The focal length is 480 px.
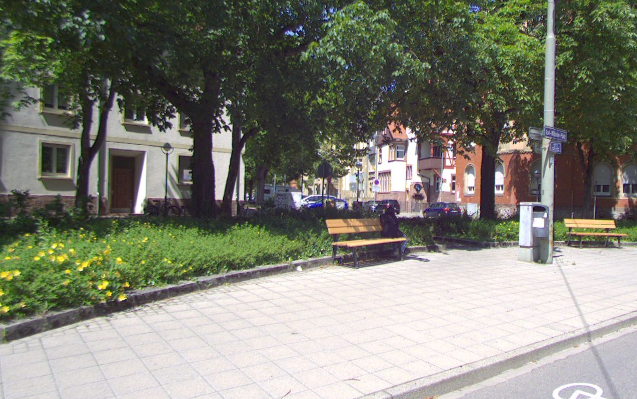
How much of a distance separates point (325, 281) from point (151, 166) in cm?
2251

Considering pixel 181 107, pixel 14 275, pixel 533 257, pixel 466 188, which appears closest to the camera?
pixel 14 275

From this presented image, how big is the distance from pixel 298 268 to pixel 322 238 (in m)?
1.43

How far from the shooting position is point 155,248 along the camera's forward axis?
6.61m

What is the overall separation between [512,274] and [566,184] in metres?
29.8

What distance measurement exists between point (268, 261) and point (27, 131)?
2040 cm

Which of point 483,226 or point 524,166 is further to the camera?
point 524,166

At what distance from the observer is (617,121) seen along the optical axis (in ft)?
52.1

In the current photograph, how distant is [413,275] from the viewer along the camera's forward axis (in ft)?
26.3

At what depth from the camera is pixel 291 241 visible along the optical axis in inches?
339

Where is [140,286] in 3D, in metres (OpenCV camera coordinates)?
(-2.11, 1.00, 5.95)

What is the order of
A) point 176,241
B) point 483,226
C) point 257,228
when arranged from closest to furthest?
1. point 176,241
2. point 257,228
3. point 483,226

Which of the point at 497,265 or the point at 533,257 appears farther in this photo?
the point at 533,257

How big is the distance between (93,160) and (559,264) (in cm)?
2305

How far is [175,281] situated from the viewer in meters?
6.32

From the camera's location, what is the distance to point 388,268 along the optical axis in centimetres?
851

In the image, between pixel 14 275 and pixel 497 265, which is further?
pixel 497 265

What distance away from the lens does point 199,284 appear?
644 cm

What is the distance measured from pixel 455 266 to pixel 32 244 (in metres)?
6.88

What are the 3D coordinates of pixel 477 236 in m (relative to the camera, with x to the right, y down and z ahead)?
(4.87, 1.07, 14.21)

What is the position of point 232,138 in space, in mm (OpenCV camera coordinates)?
(-4428, -3093, 25748)

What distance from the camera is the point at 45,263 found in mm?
5142

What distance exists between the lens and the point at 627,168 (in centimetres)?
3355
